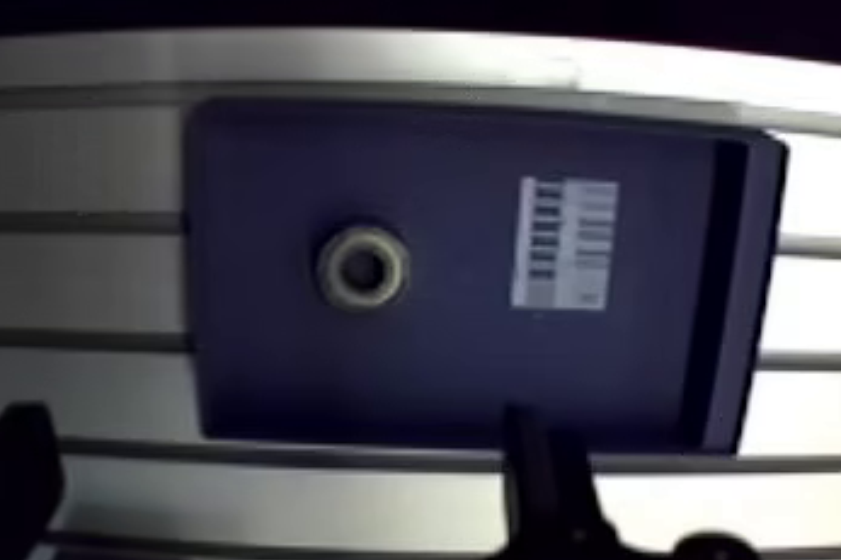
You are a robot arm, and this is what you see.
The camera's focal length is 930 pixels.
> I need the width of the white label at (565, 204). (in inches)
1.4
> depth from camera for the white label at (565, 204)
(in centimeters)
33.9
